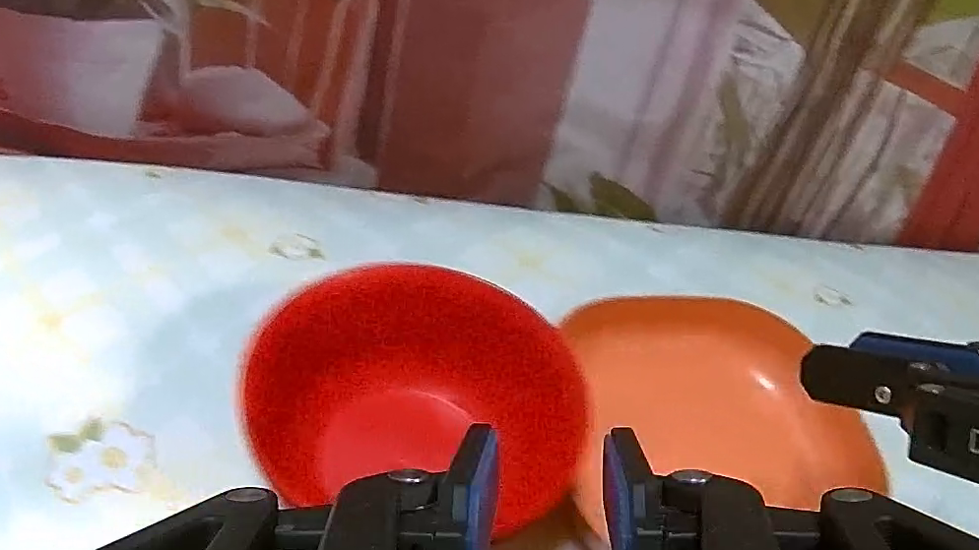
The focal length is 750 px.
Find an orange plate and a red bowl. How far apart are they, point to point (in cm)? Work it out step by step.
Orange plate: at (699, 374), depth ≈ 33.0 cm
Red bowl: at (371, 374), depth ≈ 27.2 cm
Offset in the image plane ≈ 13.6 cm
Depth offset = 33.0 − 27.2 = 5.8 cm
Straight-line distance = √(offset in the image plane² + depth offset²) = √(13.6² + 5.8²) = 14.8 cm
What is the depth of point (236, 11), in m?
0.38
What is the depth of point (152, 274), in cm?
30.9
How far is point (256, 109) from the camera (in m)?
0.43
